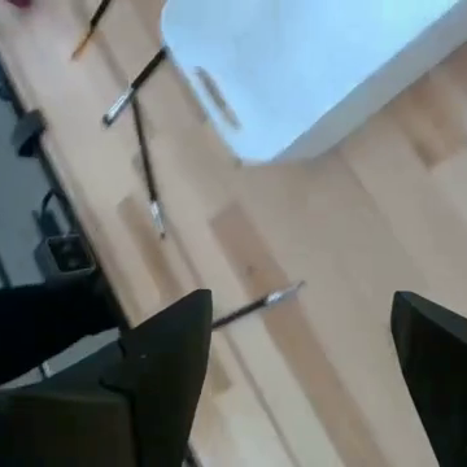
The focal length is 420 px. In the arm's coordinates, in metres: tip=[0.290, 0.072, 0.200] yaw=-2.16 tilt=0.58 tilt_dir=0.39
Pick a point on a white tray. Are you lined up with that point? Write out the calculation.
White tray: pixel (293, 65)
Going straight down, the gripper lands at: (424, 248)
Offset right in the image ≈ -0.099 m
Offset up in the image ≈ 0.142 m
Image right, in the arm's axes = (cos(yaw), sin(yaw)) = (cos(-2.16), sin(-2.16)) = (-0.556, -0.831)
Image up, in the arm's axes = (-sin(yaw), cos(yaw)) = (0.831, -0.556)
Move = offset right × image right + offset up × image up = -0.099 × (-0.556, -0.831) + 0.142 × (0.831, -0.556) = (0.173, 0.003) m
Goal = tip + move = (0.290, 0.072) + (0.173, 0.003) = (0.463, 0.075) m
Distance to move = √(0.173² + 0.003²) = 0.173 m
Lined up (within 0.02 m)? 0.173 ≥ 0.02, so no
